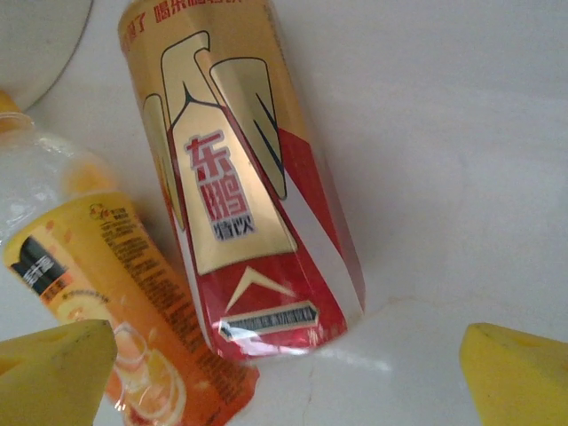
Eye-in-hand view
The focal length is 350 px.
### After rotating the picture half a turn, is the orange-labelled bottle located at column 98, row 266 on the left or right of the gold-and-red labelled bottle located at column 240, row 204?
right

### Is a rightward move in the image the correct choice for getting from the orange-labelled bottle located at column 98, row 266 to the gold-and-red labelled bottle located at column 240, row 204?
yes

